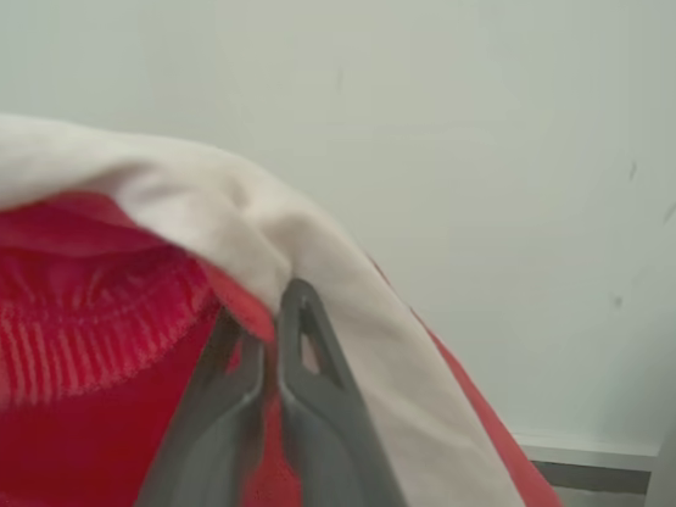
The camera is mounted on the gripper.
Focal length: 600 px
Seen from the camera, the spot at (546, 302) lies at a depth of 57 centimeters.
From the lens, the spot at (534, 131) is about 50 centimeters away.
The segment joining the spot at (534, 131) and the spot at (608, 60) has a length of 7 centimeters.
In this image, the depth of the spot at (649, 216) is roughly 51 centimeters.
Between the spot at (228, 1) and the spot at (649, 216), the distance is 39 centimeters.
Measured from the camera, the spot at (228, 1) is 51 centimeters away.
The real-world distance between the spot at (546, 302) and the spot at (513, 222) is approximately 9 centimeters.
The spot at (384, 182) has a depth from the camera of 55 centimeters.
